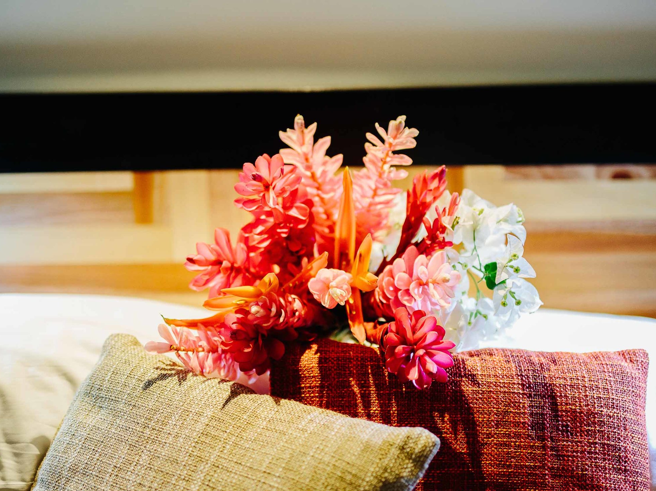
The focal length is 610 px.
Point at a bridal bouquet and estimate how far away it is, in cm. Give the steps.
Position in the image: (351, 263)
Edges: (193, 280), (520, 247)
Apparent size = sqrt((520 - 193)^2 + (280 - 247)^2) = 329 px
Physical size ≈ 36.1 cm
Depth = focal length * physical size / apparent size = 610 * 36.1 / 329 = 66.9 cm
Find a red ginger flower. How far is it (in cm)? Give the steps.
Position in the image: (314, 175)
Edges: (297, 116), (330, 246)
Apparent size = sqrt((330 - 297)^2 + (246 - 116)^2) = 134 px
Physical size ≈ 15.4 cm
Depth = focal length * physical size / apparent size = 610 * 15.4 / 134 = 70.1 cm
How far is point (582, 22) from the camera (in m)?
1.025
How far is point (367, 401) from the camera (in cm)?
66.6
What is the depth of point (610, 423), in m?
0.663
